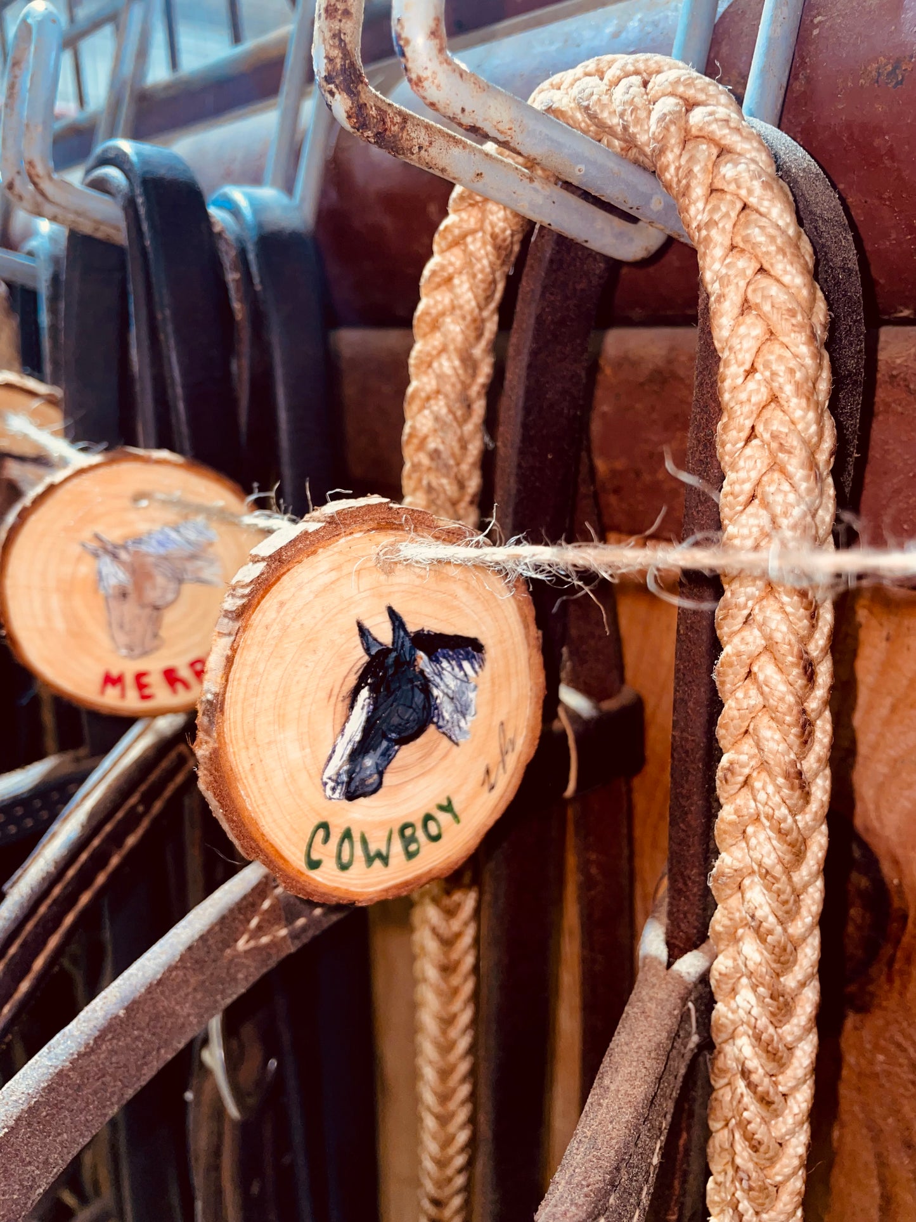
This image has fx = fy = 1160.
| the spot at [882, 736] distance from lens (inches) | 12.0 |
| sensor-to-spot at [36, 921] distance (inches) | 13.7 |
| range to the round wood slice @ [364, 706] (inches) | 9.5 |
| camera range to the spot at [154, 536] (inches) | 13.2 |
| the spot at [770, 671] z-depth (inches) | 9.3 |
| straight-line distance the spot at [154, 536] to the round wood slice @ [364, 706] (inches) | 4.8 |
